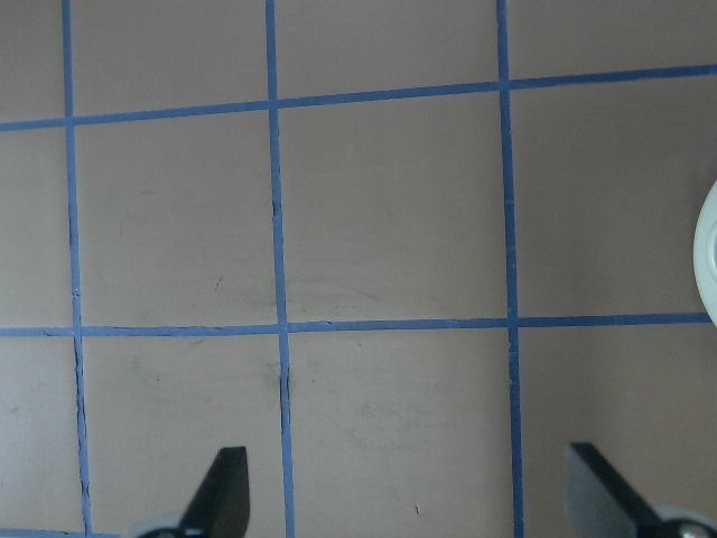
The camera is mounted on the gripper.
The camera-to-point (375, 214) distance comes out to 54.0 cm.
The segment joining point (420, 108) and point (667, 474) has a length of 43.8 cm.
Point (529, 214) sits 51.9 cm from the camera.
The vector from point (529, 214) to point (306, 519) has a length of 39.8 cm.
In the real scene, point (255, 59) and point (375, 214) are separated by 21.1 cm, point to point.
